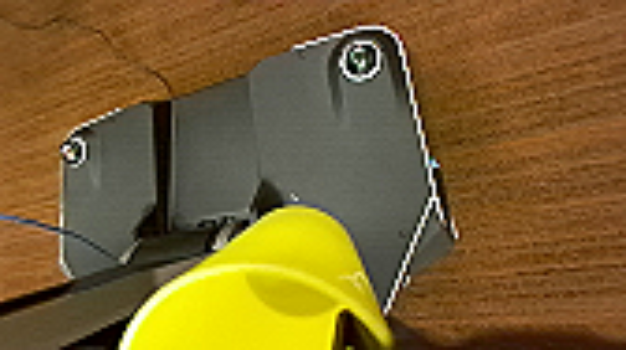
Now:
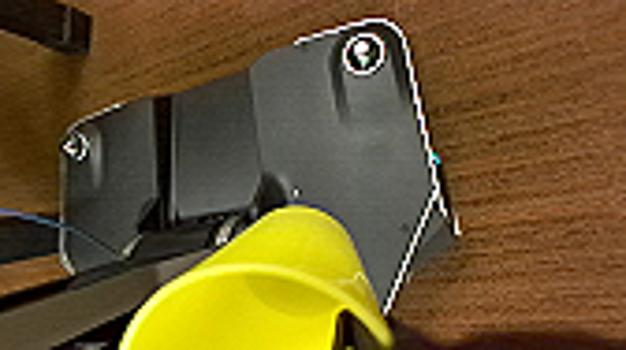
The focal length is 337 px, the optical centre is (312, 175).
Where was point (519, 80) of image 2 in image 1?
[521, 108]
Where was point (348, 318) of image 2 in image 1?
on the gripper
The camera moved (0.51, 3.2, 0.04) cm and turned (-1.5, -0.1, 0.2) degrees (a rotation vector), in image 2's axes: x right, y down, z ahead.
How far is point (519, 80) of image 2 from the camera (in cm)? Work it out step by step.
Match in image 1: (521, 108)
Lens distortion: small
Without the rotation = (521, 108) rotated by (1.5, 0.1, -0.2) degrees = (523, 98)
Parallax in y = 98 - 80 = 18 px
Pixels from centre = 98 - 175 = -77 px
Depth = (focal length * move down - pixels from centre * move ahead) / parallax = (337 * 3.2 - (-77) * 0.04) / 18 = (1078.4 - (-3.08)) / 18 = 1081.48 / 18 = 60.1 cm
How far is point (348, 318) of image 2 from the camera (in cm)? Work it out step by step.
Match in image 1: it moves with the camera, so can't triangulate
Estimated depth: about 10.3 cm
